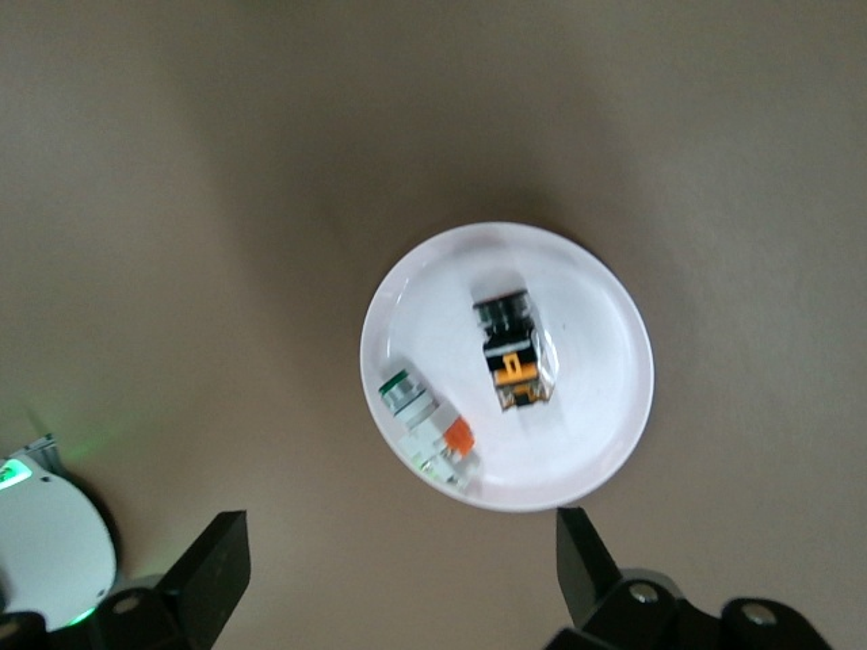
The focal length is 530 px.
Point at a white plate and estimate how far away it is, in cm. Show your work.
Position in the image: (546, 454)
Opposite edges: (400, 261), (613, 473)
Span in pixels = sqrt((613 - 400)^2 + (473 - 261)^2) = 301 px
Physical span: about 18.5 cm
Depth = focal length * physical span / span in pixels = 530 * 18.5 / 301 = 32.6 cm
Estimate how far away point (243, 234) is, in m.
0.387
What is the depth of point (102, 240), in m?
0.435
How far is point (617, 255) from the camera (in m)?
0.305
